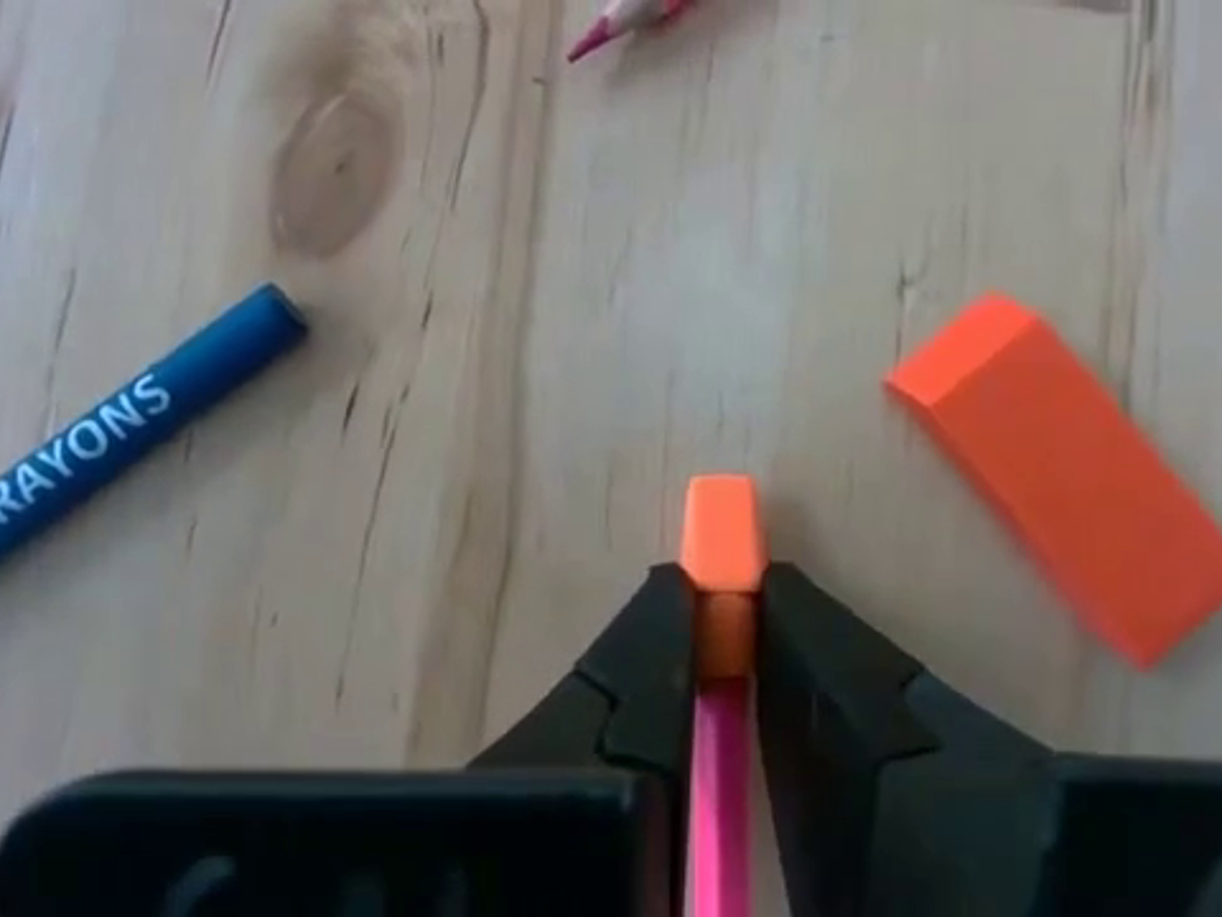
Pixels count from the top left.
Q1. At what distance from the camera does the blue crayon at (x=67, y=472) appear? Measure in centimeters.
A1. 9.1 centimeters.

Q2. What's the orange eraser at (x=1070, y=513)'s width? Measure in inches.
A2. 0.7 inches.

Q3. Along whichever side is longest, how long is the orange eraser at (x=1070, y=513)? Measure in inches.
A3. 1.7 inches.

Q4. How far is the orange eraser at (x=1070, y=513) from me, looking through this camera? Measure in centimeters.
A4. 9.3 centimeters.

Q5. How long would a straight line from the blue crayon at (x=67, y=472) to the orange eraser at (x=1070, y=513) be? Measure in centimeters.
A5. 11.3 centimeters.

